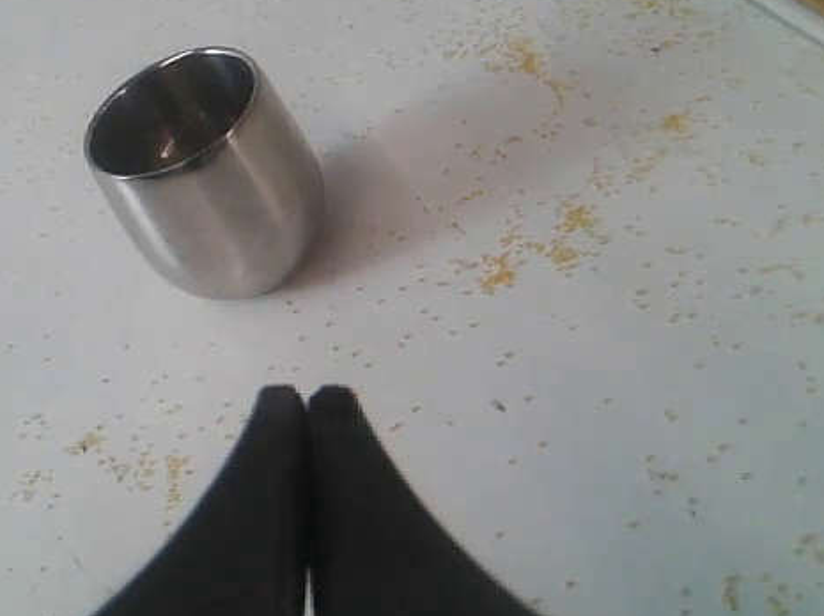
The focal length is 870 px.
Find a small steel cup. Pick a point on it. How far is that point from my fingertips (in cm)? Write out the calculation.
Where the fingertips would meet: at (305, 449), depth ≈ 12.0 cm
Small steel cup: at (202, 163), depth ≈ 27.8 cm
Forward = object depth - fingertip depth = 27.8 - 12.0 = 15.8 cm
Right of the fingertips ≈ -3.1 cm
Down from the fingertips ≈ -4.9 cm
Straight-line distance = √(forward² + right² + down²) = √(15.8² + (-3.1)² + (-4.9)²) = 16.8 cm
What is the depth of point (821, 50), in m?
0.316
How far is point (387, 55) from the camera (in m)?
0.408
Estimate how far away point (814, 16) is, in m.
0.323
